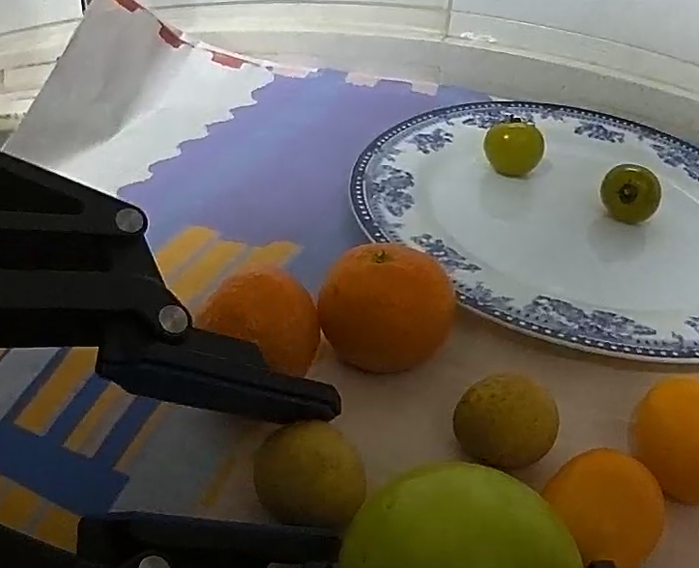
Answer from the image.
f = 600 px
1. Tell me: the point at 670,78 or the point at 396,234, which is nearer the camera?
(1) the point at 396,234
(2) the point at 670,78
1
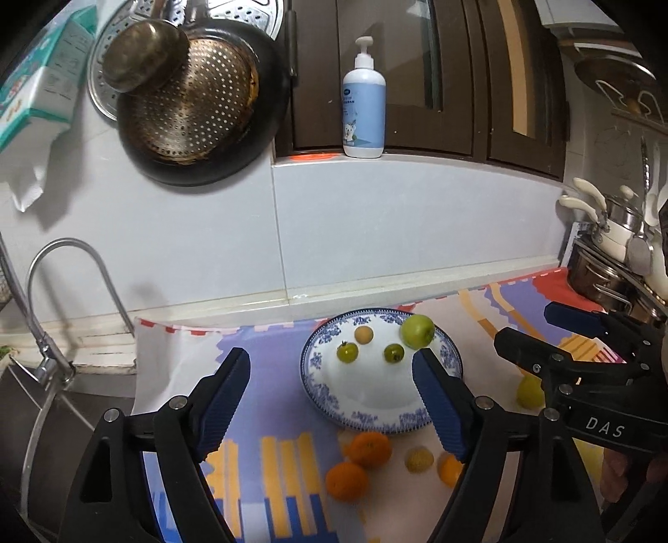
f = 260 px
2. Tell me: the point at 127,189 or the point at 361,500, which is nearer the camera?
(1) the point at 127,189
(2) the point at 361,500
2
